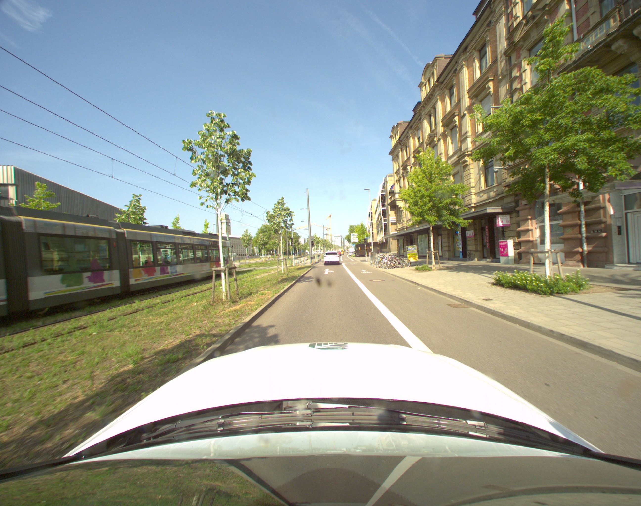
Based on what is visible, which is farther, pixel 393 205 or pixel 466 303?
pixel 393 205

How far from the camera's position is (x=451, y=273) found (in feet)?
39.2

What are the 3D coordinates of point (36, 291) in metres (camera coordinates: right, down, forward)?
(-8.48, 1.16, 7.05)

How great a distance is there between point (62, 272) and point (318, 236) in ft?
142

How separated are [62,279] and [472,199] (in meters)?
22.8

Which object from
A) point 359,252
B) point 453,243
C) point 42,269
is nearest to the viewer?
point 42,269

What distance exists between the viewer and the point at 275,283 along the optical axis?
11.2 metres

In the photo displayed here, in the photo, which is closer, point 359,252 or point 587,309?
point 587,309

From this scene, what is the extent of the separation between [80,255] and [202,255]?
27.2 feet

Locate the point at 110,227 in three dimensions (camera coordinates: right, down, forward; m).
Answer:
(-8.76, -0.98, 9.79)

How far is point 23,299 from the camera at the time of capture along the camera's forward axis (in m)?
6.74

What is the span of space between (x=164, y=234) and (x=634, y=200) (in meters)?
21.4

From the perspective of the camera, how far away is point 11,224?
661cm

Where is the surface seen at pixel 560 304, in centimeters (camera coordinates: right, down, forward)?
(526, 117, 535)

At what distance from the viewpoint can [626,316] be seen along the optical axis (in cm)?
431

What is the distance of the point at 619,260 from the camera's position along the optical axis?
9.95 meters

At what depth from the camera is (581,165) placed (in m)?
6.42

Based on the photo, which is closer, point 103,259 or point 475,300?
point 475,300

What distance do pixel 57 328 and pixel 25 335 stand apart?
1.69 ft

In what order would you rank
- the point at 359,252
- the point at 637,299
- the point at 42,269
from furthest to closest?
1. the point at 359,252
2. the point at 42,269
3. the point at 637,299

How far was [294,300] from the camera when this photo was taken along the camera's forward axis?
7577 millimetres

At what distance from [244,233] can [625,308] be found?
4136cm

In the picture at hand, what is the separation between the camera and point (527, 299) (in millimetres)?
6019
